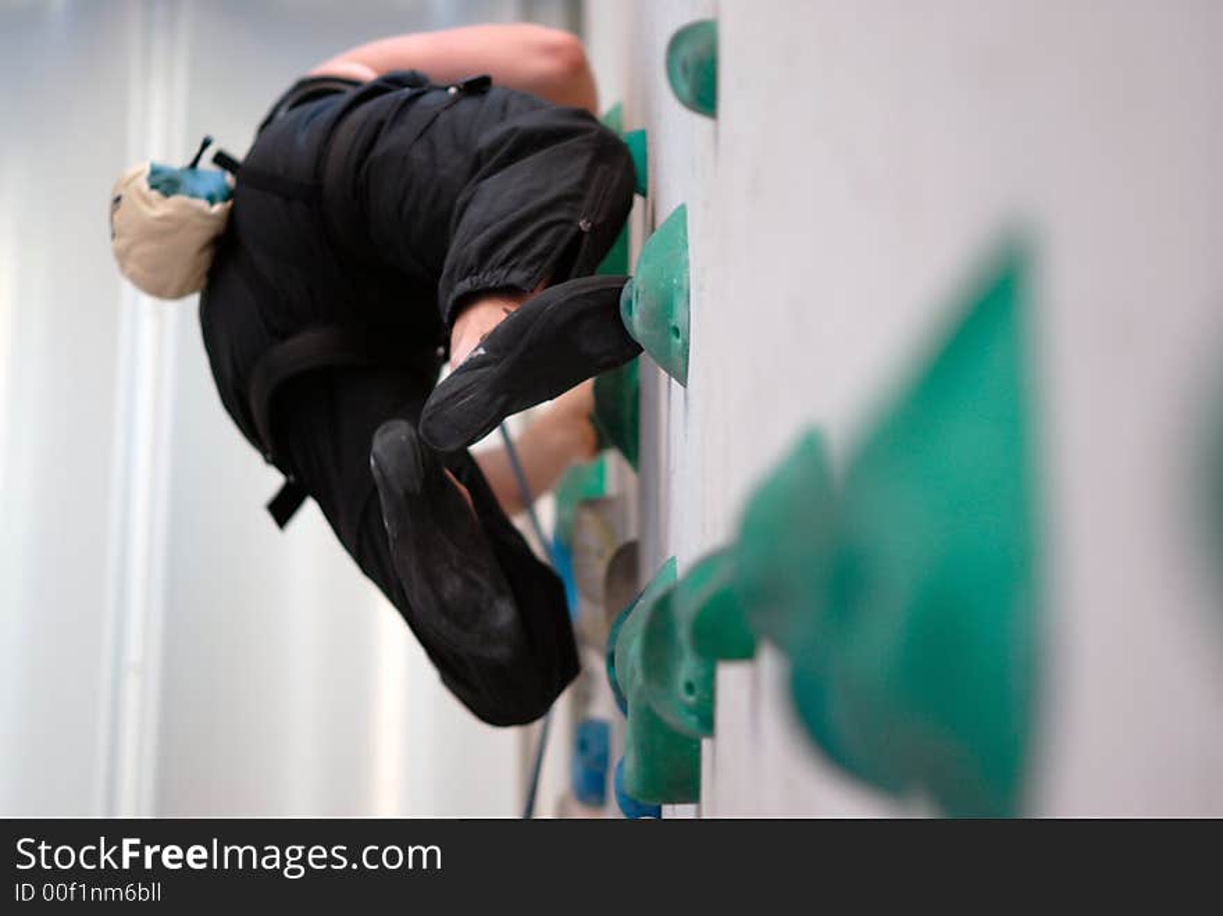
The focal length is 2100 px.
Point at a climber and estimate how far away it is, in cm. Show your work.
Location: (400, 292)
Edge pixels: (367, 47), (489, 720)
Size in the image = √((489 - 367)² + (720 - 47)²) = 684 px
Real size ≈ 65.6 cm
Distance from the camera = focal length × real size / size in the image = 2100 × 65.6 / 684 = 201.4 cm
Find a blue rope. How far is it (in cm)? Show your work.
Location: (551, 556)
Edge pixels: (503, 423), (534, 815)
Size in the image = √((534 - 503)² + (815 - 423)²) = 393 px
Real size ≈ 46.0 cm
Distance from the camera = focal length × real size / size in the image = 2100 × 46.0 / 393 = 245.8 cm
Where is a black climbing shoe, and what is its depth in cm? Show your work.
Location: (442, 551)
Edge pixels: (381, 426), (495, 662)
Size in the image = √((495 - 381)² + (662 - 426)²) = 262 px
Real size ≈ 23.9 cm
Distance from the camera = focal length × real size / size in the image = 2100 × 23.9 / 262 = 191.6 cm
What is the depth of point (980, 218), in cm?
115.3
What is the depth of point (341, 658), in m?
3.02
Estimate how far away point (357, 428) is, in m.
2.06
